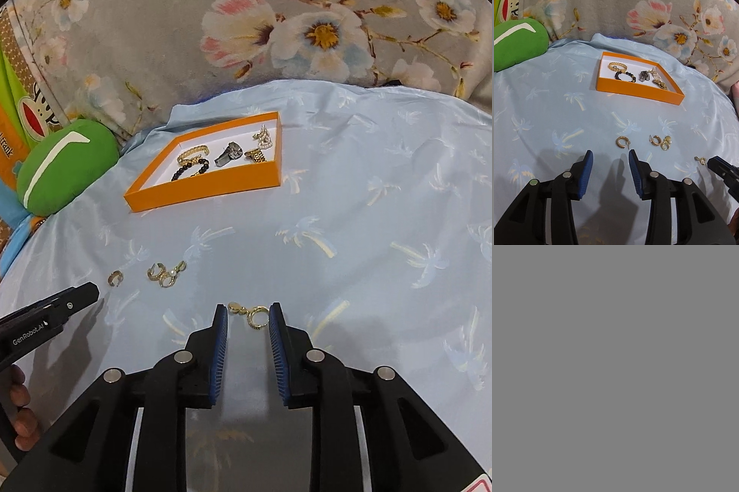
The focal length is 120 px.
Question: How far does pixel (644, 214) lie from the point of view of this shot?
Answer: 0.10 meters

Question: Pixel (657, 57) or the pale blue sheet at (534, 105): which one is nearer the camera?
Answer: the pale blue sheet at (534, 105)

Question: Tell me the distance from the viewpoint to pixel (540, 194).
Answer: 0.05 meters

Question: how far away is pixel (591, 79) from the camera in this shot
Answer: 0.25 meters

